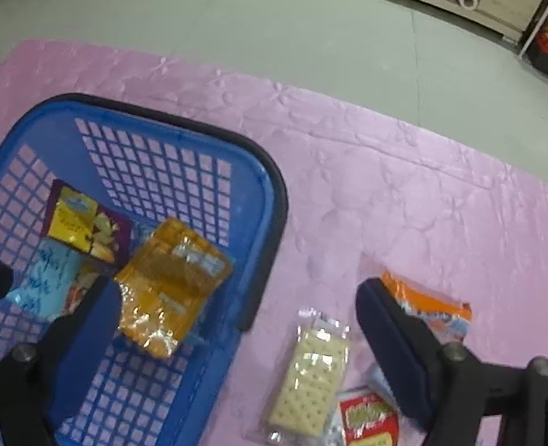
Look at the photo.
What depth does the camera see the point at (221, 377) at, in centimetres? 11.9 centimetres
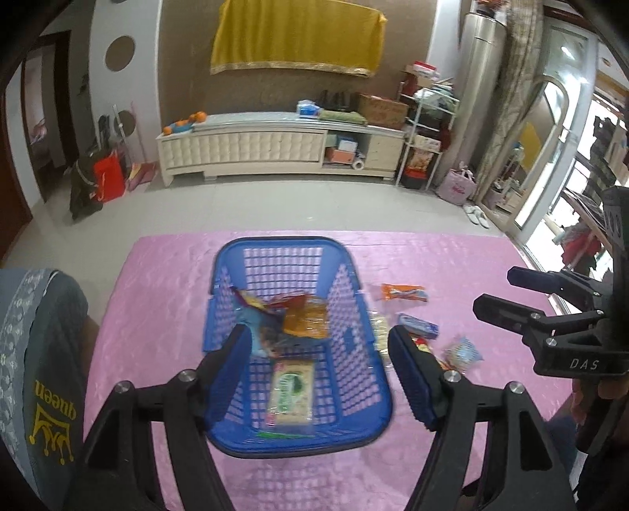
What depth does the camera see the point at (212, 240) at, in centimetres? 46.7 centimetres
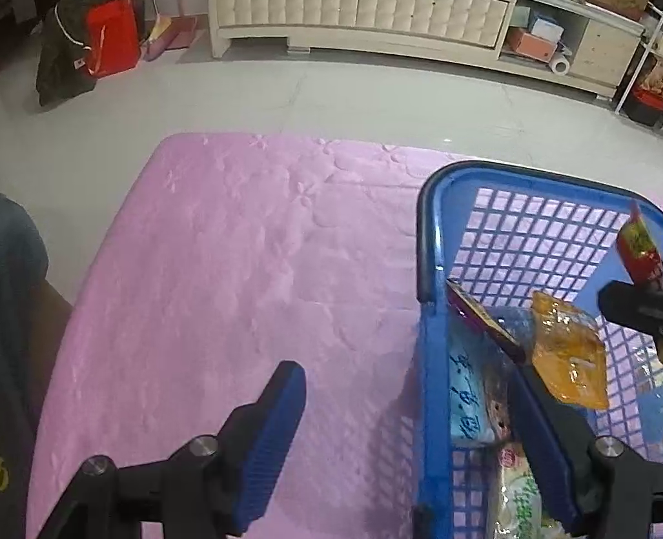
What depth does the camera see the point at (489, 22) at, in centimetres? 109.8 centimetres
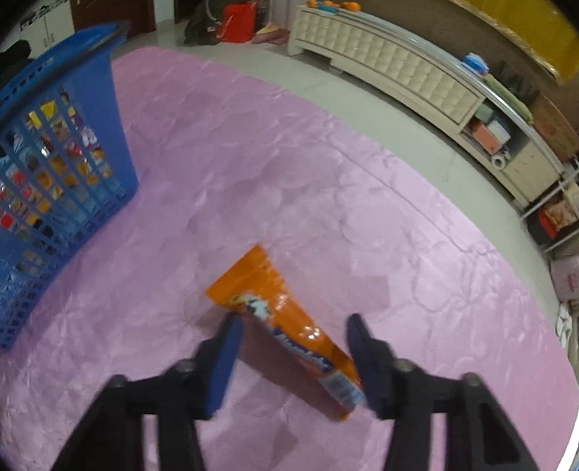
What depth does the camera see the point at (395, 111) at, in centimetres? 101.8 centimetres
